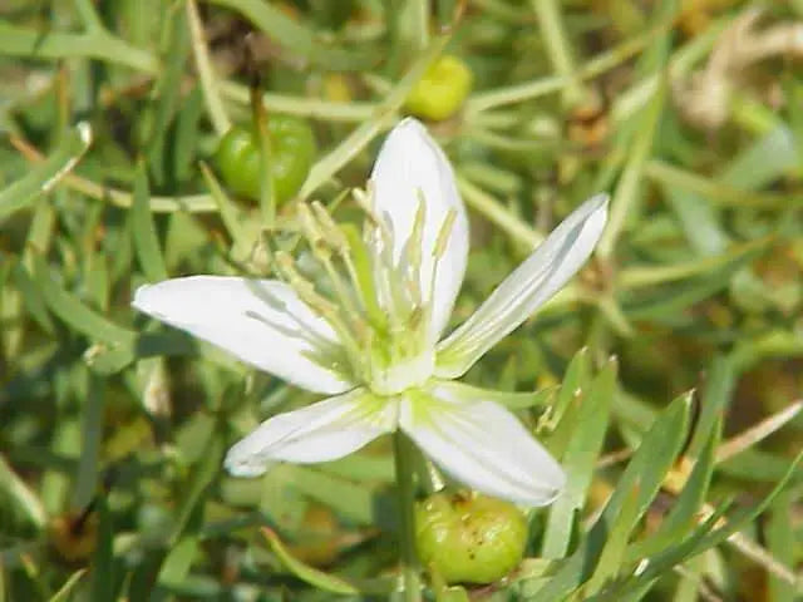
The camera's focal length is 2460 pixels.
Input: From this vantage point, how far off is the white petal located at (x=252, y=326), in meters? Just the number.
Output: 0.162
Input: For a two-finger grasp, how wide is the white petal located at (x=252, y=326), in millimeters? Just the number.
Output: 5
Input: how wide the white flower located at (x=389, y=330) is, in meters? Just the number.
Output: 0.028
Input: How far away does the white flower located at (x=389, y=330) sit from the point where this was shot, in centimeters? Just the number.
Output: 16.4
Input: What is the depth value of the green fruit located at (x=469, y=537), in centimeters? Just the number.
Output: 15.5
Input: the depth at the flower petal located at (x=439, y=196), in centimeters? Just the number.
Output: 17.0
